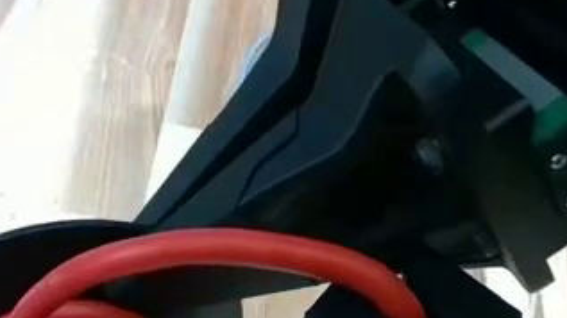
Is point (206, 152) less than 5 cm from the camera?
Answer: nope
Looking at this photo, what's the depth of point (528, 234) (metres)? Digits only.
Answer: 0.090
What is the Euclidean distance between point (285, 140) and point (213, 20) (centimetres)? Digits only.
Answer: 23.0
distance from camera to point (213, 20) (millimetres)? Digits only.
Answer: 314
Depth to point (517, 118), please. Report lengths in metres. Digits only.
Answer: 0.077
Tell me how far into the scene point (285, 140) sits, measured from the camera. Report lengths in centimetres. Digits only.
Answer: 9.9
